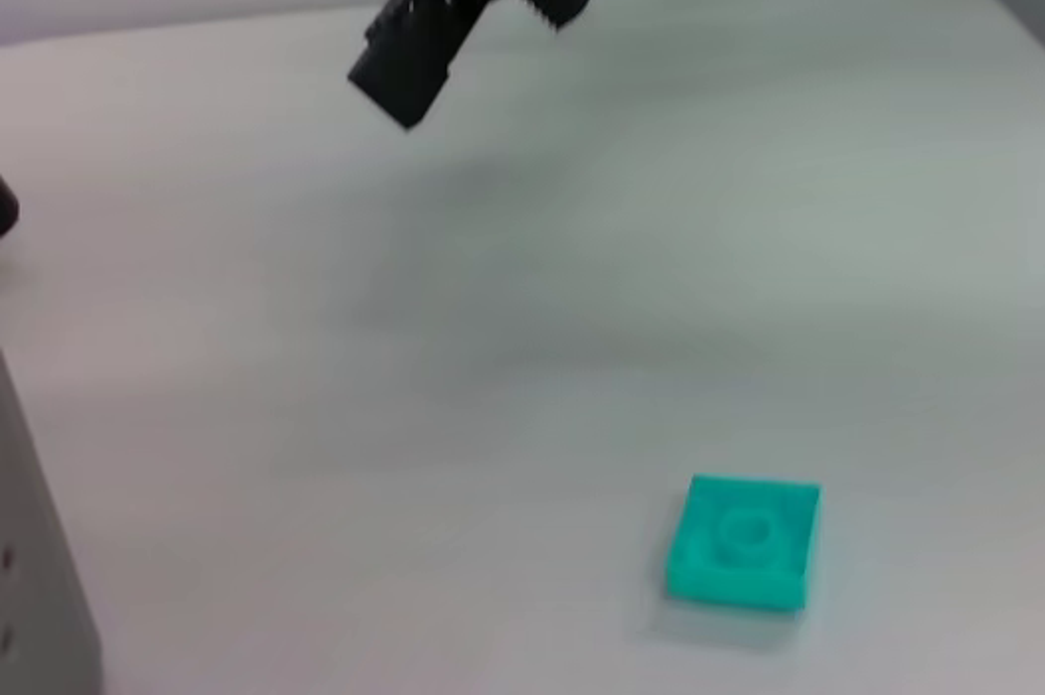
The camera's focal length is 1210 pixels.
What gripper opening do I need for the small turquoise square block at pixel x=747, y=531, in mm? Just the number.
30

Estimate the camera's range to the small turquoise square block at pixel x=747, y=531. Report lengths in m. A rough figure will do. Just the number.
0.28

